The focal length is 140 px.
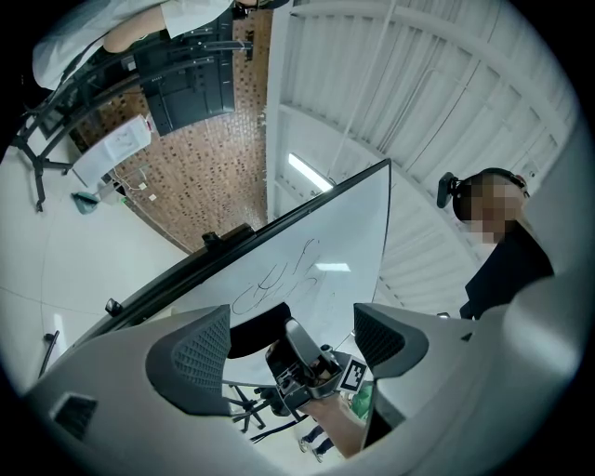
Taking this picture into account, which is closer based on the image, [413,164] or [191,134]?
[413,164]

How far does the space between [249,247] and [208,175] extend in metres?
2.436

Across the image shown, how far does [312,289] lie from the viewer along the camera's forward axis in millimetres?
366

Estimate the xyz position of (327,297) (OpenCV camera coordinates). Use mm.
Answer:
(108, 215, 441)

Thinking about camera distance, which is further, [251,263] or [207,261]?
[251,263]

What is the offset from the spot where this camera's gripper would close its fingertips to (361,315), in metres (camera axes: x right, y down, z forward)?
(0.028, -0.008, -0.043)

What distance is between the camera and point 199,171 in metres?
1.812

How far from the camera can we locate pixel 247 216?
3548 millimetres

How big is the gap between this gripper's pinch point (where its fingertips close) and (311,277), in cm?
24.3

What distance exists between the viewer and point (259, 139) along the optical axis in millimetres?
2146

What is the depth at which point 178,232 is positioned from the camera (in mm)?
2249

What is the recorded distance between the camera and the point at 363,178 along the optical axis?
35.4 cm

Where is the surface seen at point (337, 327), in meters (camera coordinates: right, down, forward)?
(0.222, 0.503, 0.654)

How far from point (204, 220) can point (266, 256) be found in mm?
2994

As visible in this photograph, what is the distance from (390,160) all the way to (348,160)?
5.212ft

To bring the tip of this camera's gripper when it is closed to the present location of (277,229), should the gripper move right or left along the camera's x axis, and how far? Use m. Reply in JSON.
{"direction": "left", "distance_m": 0.039}

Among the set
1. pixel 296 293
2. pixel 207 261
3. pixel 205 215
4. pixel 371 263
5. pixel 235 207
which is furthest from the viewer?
pixel 235 207

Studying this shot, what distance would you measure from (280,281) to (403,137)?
180.4 cm

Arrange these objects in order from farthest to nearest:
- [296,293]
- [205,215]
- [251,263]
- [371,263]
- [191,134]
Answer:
1. [205,215]
2. [191,134]
3. [371,263]
4. [296,293]
5. [251,263]

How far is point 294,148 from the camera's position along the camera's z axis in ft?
7.686

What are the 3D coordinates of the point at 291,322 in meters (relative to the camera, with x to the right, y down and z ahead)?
(-0.006, 0.134, 0.193)

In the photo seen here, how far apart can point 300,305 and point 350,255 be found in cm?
22.2

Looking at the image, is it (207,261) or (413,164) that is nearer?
(207,261)

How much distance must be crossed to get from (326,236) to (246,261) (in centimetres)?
19.2

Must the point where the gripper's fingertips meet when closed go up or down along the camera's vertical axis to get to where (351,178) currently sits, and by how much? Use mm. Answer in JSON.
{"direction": "up", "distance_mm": 194}

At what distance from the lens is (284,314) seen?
19.8 cm

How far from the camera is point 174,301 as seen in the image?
15.8cm
